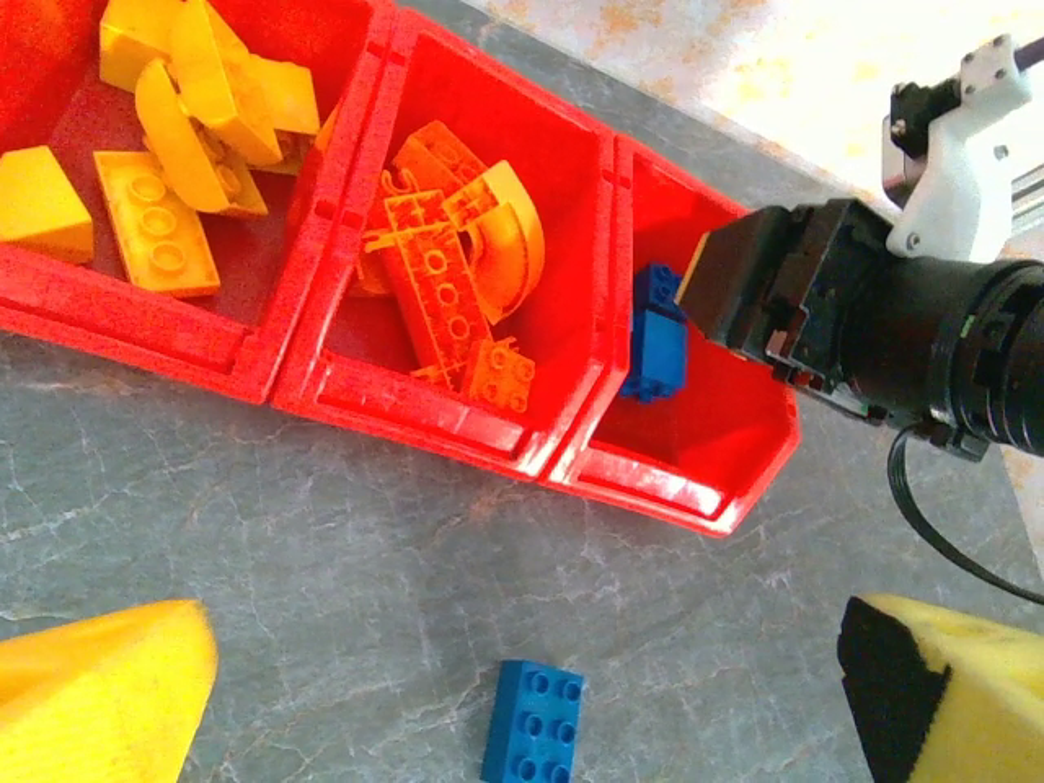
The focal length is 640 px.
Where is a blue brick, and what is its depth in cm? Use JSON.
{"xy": [658, 284], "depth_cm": 38.9}
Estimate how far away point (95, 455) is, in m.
0.234
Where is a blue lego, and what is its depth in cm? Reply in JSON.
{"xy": [530, 743], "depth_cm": 26.0}
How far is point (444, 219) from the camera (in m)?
0.299
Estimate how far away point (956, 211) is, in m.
0.228
